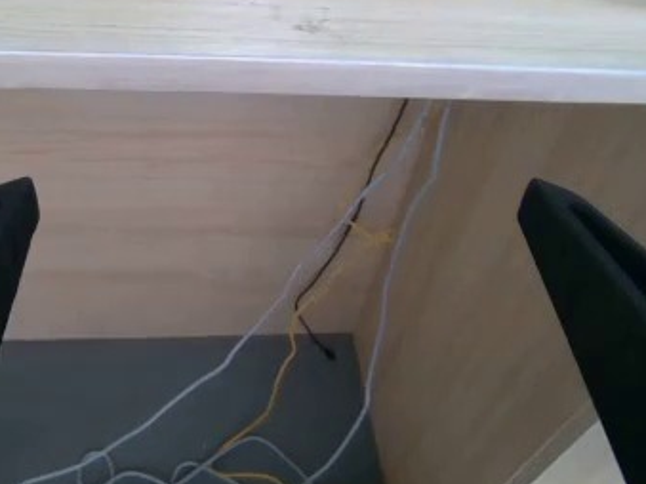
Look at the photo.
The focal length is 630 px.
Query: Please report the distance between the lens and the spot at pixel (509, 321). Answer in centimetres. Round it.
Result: Roughly 78 cm
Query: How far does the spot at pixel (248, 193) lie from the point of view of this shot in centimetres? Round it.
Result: Roughly 98 cm
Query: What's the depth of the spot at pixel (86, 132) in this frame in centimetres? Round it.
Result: Roughly 84 cm
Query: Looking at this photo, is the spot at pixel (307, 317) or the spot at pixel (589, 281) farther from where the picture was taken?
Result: The spot at pixel (307, 317)
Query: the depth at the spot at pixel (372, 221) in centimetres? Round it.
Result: Roughly 108 cm
